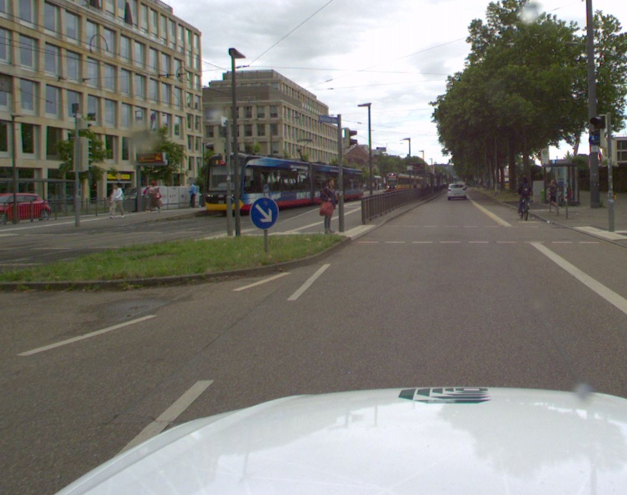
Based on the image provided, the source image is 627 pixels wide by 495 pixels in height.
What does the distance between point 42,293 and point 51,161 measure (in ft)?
164

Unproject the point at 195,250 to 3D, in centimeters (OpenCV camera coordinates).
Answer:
(-218, 2, 1182)

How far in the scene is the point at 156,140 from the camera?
231ft

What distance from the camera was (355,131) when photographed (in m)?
16.2

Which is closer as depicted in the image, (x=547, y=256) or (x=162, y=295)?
(x=162, y=295)

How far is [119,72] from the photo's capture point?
62977mm

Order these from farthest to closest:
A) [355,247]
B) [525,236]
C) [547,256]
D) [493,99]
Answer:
[493,99], [525,236], [355,247], [547,256]

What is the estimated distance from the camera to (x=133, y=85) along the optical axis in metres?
65.8

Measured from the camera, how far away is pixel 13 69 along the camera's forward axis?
49.9 m

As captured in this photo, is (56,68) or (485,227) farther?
(56,68)

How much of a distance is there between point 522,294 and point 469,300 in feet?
2.68

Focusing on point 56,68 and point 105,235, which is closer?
point 105,235

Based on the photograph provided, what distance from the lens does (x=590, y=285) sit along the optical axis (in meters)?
7.30

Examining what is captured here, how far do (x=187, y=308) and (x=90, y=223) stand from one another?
70.4ft

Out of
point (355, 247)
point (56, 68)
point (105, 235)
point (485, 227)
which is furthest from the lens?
point (56, 68)

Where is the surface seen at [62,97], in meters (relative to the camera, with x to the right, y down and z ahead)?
(-22.16, -13.90, 55.36)

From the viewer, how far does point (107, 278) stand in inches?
365

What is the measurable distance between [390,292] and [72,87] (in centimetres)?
5622

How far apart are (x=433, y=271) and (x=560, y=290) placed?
2458 millimetres

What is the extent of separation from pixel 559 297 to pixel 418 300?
6.05 feet

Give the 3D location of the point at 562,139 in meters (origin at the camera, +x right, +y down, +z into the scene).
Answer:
(28.57, -11.94, 57.12)

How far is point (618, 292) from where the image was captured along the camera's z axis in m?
6.82

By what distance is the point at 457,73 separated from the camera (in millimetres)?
50736
